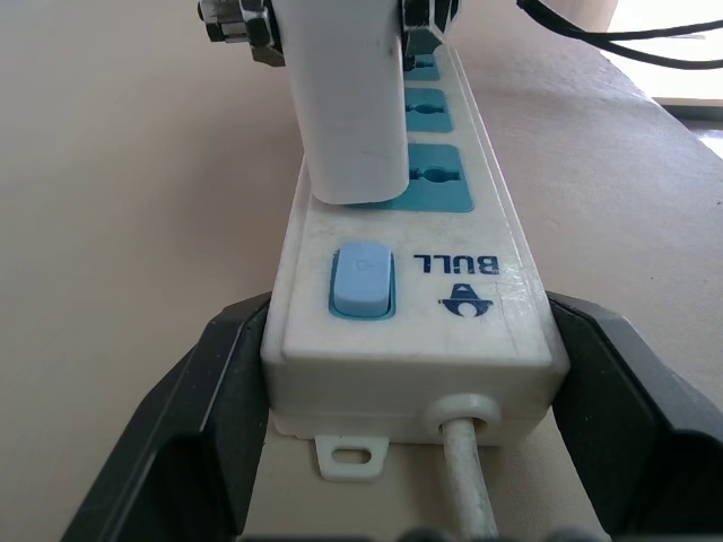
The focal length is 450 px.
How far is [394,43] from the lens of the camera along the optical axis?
0.08 meters

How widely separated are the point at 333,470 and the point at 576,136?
0.19m

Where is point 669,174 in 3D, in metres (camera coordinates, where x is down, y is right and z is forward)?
(-0.044, 0.136, 0.195)

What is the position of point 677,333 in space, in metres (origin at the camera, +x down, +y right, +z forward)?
(0.018, 0.091, 0.127)

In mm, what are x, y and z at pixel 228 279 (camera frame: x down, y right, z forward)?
(2, -40, 133)

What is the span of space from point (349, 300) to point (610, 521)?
56 millimetres

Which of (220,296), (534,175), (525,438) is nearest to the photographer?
(525,438)

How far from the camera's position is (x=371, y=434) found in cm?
9.7

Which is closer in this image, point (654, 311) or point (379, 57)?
point (379, 57)

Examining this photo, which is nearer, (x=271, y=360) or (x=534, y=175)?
(x=271, y=360)

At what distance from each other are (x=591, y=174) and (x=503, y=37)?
16.8 cm

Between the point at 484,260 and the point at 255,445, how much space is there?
2.36 inches

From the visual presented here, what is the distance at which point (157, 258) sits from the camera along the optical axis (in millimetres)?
138

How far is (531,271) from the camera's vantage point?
3.78 inches

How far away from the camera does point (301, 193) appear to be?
11.5cm

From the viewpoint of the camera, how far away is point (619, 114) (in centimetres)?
23.6

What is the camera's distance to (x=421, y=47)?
85 millimetres

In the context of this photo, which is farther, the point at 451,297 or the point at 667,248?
the point at 667,248

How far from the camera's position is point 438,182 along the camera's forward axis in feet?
0.41

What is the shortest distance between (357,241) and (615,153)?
16.4 cm

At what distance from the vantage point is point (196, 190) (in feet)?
0.54

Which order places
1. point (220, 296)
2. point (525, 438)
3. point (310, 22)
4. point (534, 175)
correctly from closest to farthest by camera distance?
point (310, 22) < point (525, 438) < point (220, 296) < point (534, 175)

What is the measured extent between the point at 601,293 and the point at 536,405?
0.07 metres
